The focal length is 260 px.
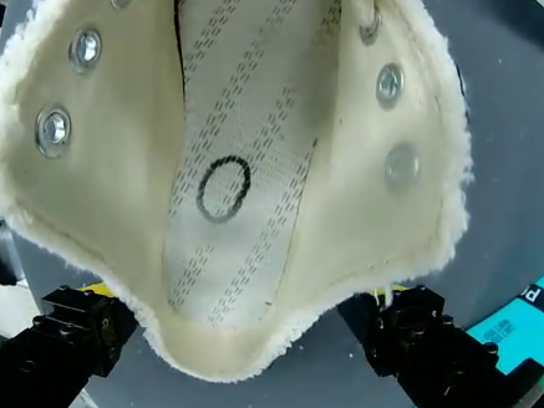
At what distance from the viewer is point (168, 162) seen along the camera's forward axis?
10.9 cm

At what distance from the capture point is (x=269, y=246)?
0.430ft

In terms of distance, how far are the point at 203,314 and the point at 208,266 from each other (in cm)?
3.1

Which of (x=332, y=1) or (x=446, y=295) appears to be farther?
(x=446, y=295)

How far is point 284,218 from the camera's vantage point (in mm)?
129

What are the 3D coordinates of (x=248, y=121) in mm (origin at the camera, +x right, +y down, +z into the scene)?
(-11, -38, 117)

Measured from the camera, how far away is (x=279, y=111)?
0.386 feet

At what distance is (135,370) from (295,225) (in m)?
0.175

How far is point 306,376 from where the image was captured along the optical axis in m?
0.177

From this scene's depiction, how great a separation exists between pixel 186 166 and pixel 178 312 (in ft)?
0.271

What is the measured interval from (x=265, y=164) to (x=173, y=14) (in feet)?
0.287

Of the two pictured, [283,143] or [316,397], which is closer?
[283,143]

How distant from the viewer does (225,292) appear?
135 mm

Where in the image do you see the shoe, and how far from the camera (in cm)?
[220, 189], 12.2 cm

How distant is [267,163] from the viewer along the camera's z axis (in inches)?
4.80

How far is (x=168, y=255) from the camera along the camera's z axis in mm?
125

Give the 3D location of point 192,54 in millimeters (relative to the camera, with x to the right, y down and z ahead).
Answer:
(-37, -71, 106)
